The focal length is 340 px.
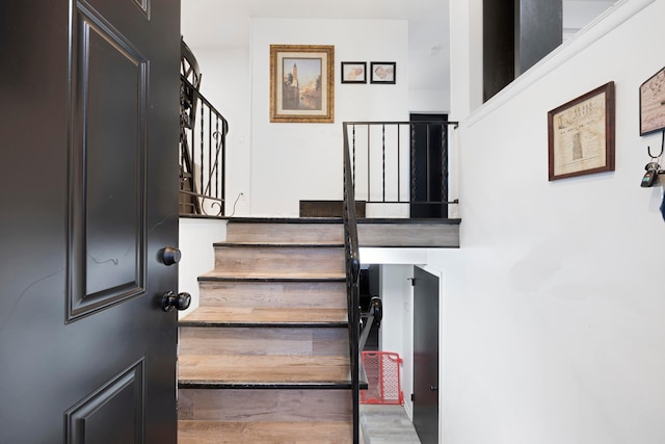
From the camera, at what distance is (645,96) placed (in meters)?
1.05

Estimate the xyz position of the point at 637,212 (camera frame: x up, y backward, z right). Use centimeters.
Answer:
(3, -109, 97)

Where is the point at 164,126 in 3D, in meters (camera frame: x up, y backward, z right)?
(0.27, -0.95, -0.47)

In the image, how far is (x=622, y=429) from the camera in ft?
3.79

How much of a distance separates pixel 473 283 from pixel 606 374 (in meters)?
1.15

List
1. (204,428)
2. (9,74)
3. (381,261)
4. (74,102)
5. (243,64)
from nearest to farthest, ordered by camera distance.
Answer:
(9,74)
(74,102)
(204,428)
(381,261)
(243,64)

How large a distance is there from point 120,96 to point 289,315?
1536mm

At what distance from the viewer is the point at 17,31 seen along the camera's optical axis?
1.61 ft

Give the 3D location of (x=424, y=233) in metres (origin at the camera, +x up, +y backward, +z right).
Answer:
(-0.09, -2.73, 0.74)

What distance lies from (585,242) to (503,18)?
189cm

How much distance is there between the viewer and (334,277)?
2.24 m

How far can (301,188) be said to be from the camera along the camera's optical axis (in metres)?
4.23

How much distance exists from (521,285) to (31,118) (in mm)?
1964

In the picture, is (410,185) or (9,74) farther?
(410,185)

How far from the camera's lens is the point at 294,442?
1.49 metres

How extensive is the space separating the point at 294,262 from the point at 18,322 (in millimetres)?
2022

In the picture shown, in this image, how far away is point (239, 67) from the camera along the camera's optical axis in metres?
4.73

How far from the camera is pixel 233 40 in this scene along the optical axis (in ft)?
14.8

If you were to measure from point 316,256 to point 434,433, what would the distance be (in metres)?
2.31

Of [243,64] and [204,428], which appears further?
[243,64]

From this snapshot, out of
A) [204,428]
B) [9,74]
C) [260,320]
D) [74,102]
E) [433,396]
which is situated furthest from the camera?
[433,396]

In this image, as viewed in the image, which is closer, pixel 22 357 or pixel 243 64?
pixel 22 357

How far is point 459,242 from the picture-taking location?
8.81ft
